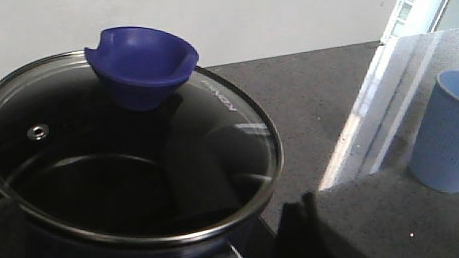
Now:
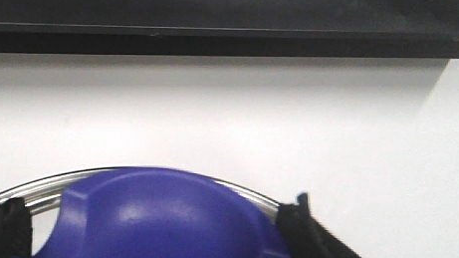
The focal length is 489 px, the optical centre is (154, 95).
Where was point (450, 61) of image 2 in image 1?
out of view
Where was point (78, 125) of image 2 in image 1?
out of view
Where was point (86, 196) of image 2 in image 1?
moved
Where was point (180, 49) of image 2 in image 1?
out of view
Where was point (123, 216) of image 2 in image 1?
moved
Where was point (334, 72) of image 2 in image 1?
out of view
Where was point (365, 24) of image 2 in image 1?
out of view
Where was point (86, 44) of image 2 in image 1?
out of view
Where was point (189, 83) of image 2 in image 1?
out of view
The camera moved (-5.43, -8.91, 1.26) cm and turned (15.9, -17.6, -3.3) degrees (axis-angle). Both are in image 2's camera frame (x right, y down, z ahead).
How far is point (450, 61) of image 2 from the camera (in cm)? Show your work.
In image 1: out of view, so can't triangulate
Depth: about 48.9 cm
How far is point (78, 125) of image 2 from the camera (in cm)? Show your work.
In image 1: out of view, so can't triangulate
Depth: about 43.3 cm
